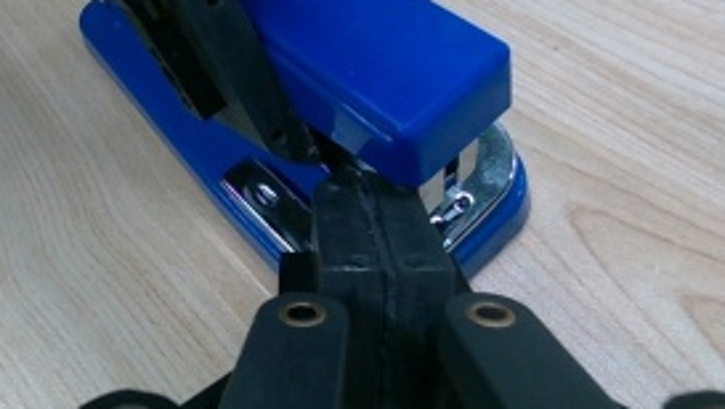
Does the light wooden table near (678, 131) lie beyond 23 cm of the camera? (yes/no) no
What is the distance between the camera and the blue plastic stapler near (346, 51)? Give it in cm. About 8.8 cm.
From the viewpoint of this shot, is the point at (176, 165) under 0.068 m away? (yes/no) no
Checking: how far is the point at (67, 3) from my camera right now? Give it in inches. 7.2 in from the camera.
